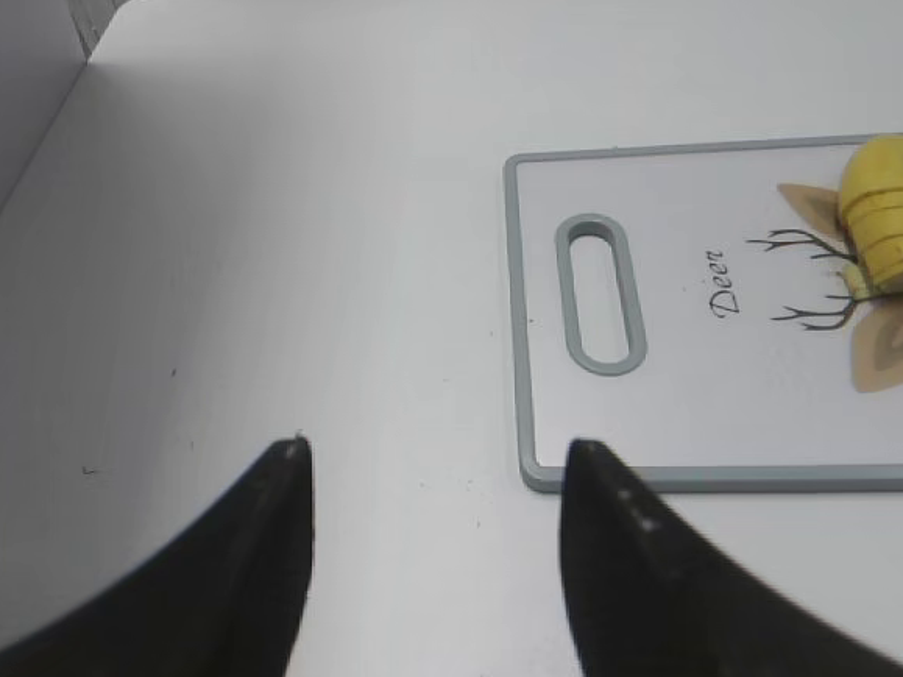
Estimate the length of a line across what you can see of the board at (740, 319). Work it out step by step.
Real size ≈ 17.4 cm
Opposite edges: (513, 332), (867, 313)
Size in pixels = √((867 - 513)² + (332 - 313)²) = 355 px
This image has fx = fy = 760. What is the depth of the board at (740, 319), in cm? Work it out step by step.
Distance = focal length · real size / size in pixels = 760 · 17.4 / 355 = 37.3 cm
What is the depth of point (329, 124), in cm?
52.7
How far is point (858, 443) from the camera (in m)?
0.34
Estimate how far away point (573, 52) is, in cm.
55.2
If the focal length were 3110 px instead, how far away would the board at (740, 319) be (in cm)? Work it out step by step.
Distance = focal length · real size / size in pixels = 3110 · 17.4 / 355 = 152.4 cm
